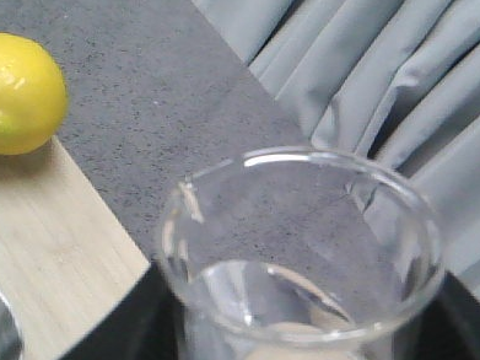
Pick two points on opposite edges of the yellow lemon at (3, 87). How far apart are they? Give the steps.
True span ~ 6.8 cm
Endpoints: (3, 33), (3, 154)
Apparent span = 154 - 33 = 121 px
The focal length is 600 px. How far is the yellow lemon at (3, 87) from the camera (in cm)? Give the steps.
Distance = focal length * true span / apparent span = 600 * 6.8 / 121 = 33.7 cm
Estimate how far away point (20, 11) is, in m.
0.51
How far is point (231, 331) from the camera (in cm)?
8.4
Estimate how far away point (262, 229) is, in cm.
12.0
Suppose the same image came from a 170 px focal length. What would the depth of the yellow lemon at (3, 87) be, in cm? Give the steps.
Distance = focal length * true span / apparent span = 170 * 6.8 / 121 = 9.6 cm
